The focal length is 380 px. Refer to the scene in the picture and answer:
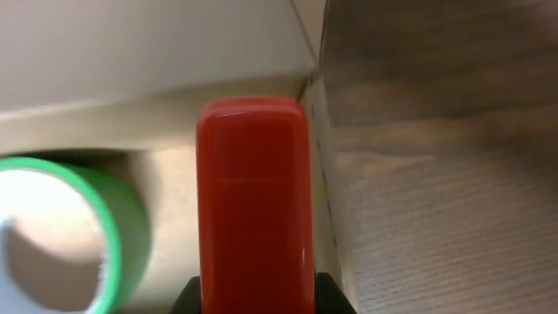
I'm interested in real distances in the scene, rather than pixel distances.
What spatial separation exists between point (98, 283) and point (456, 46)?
24.6cm

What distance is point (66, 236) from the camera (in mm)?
208

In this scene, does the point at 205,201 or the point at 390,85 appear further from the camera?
the point at 390,85

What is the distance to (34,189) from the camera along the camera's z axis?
0.676ft

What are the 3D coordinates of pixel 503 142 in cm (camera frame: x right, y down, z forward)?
(13.1, -0.9, 22.7)

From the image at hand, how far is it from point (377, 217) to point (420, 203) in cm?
2.6

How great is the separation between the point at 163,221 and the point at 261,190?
0.155 metres

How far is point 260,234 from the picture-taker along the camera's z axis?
0.234 feet

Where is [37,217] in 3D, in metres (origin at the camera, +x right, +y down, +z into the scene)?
(-0.134, 0.034, 0.208)

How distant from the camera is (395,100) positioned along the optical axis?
0.741 feet

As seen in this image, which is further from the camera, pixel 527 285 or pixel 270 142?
pixel 527 285

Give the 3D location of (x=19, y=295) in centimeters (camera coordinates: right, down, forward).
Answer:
(-13.9, 7.4, 19.8)

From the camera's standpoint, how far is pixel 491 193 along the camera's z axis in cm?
22.4

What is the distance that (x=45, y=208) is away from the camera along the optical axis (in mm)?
208

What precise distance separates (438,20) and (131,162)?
7.72 inches

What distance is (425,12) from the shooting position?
0.231 metres

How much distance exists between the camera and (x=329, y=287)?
0.086 meters

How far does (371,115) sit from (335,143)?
0.027 metres

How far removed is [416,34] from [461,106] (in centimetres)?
5.0

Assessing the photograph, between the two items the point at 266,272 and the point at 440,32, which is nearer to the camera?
the point at 266,272

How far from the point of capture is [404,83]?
0.227 m
